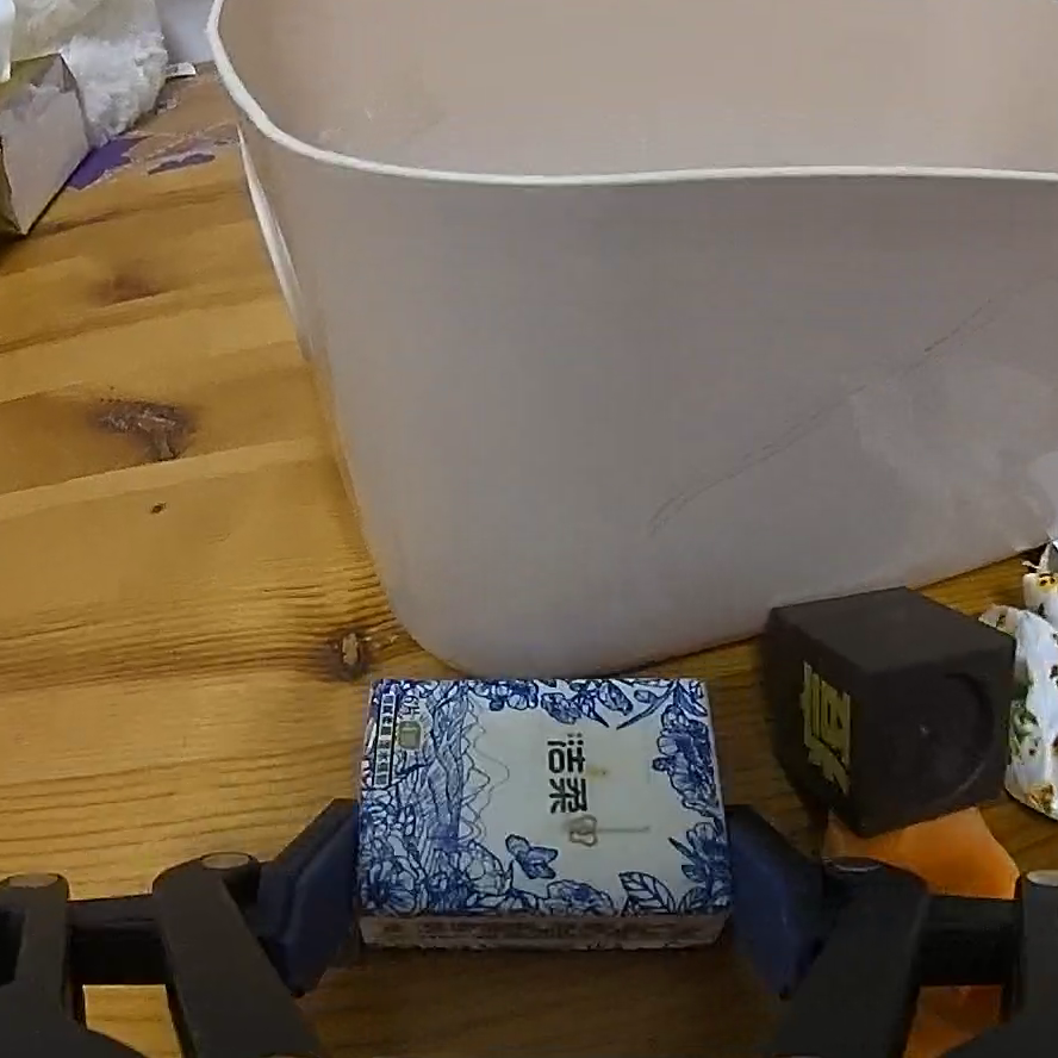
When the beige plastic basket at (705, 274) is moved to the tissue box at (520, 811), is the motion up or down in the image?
Down

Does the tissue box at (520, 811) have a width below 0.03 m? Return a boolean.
False

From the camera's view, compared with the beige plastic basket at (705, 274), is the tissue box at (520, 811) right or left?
Left

